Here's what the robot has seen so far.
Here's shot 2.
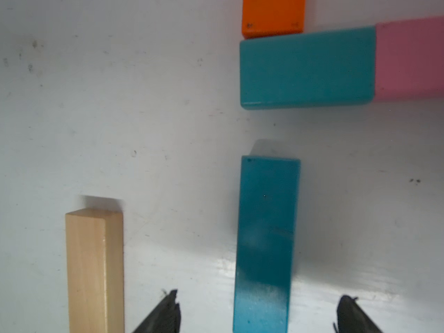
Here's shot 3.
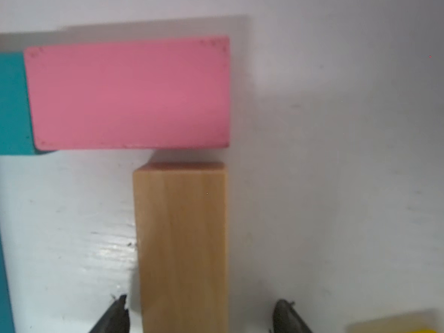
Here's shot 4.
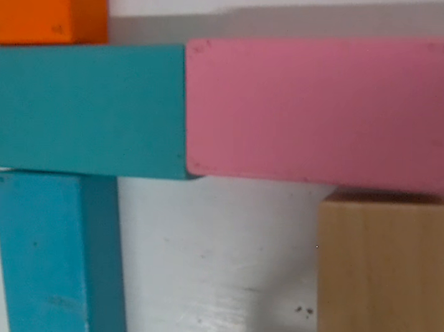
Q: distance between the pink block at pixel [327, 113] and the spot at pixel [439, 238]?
Looks like 0.033 m.
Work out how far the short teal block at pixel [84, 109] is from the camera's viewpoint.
Close to 0.110 m.
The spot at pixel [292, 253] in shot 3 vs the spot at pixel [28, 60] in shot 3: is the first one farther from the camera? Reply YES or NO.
YES
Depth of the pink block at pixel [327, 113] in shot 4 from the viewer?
Somewhere near 0.087 m.
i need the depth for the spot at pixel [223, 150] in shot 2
That's 0.131 m.
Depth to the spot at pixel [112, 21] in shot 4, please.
Estimated at 0.121 m.
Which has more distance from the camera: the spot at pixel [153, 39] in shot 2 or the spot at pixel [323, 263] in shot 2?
The spot at pixel [153, 39] in shot 2, it's more distant.
